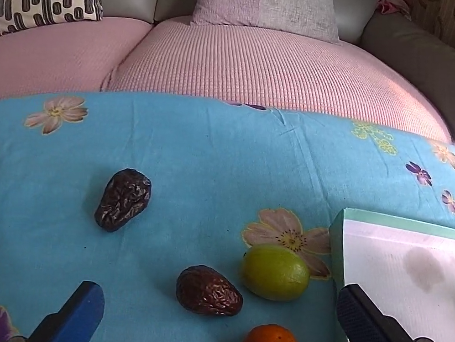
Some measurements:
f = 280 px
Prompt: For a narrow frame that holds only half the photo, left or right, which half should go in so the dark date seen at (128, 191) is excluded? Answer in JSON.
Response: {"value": "right"}

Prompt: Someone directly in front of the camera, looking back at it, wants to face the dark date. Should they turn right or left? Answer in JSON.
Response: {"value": "right"}

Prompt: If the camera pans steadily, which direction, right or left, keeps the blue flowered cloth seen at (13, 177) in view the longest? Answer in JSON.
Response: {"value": "left"}

